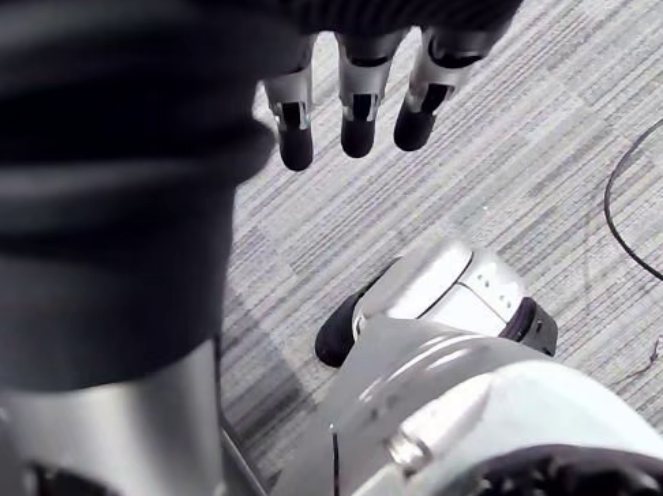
(1) Give the pixel coordinates of the grey floor.
Solution: (536, 97)
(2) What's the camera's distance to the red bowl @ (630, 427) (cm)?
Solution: This photo doesn't show any red bowl.
(3) Under 140 cm from the camera, the surface at (471, 143)? (Y/N)
Solution: Y
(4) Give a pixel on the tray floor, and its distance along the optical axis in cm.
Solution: No tray floor in view, so I can't say.
